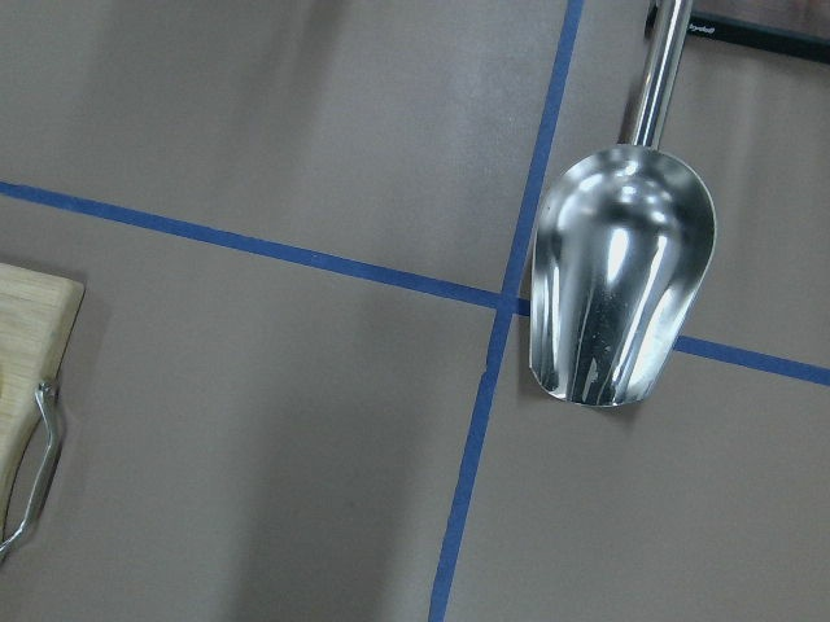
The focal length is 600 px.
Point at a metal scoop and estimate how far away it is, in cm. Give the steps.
Position in the image: (627, 219)
Edges: (550, 190), (713, 213)
Size in the image = √((713 − 550)² + (213 − 190)²) = 165 px
Physical size ≈ 8.7 cm
Distance = focal length × physical size ÷ size in the image = 600 × 8.7 ÷ 165 = 31.6 cm
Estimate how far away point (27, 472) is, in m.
0.358
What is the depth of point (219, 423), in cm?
35.8
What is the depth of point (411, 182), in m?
0.376
